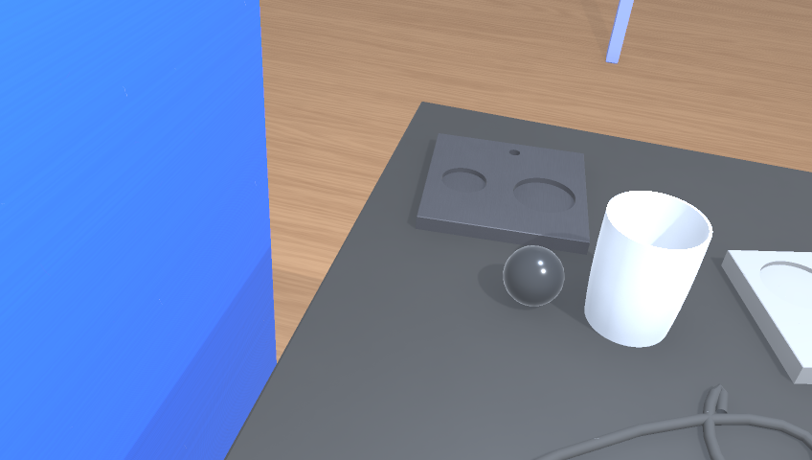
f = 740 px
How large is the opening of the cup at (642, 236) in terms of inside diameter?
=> 5.8 cm
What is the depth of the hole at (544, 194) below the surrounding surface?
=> 0.5 cm
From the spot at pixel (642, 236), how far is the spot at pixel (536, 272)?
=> 7.8 cm
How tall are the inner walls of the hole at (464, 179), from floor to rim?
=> 0.4 cm
